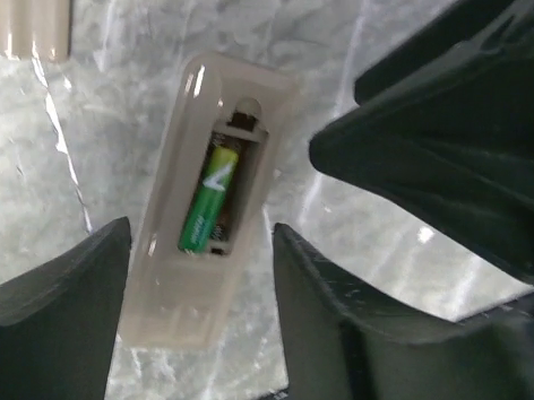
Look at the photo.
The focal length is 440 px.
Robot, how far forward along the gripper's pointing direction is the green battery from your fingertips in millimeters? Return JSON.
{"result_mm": 15}
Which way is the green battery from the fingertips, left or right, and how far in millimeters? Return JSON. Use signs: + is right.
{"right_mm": -2}
